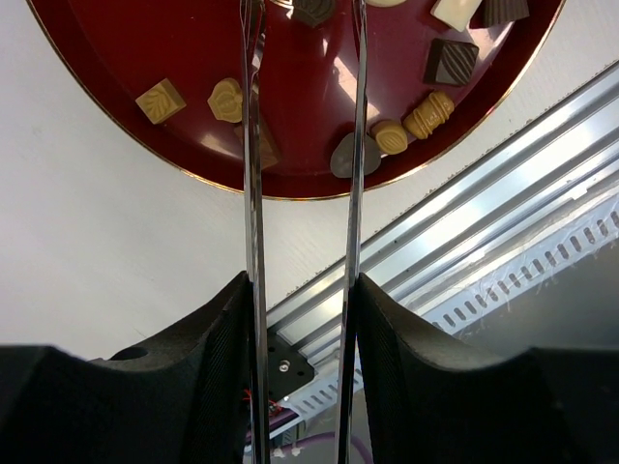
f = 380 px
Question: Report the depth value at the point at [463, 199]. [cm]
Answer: Depth: 29.1 cm.

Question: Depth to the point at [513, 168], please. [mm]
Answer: It's roughly 280 mm from the lens.

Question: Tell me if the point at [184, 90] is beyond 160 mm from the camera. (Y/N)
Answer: Y

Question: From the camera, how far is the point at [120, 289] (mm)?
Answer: It's 321 mm away.

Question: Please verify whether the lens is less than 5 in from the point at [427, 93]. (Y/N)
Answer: N

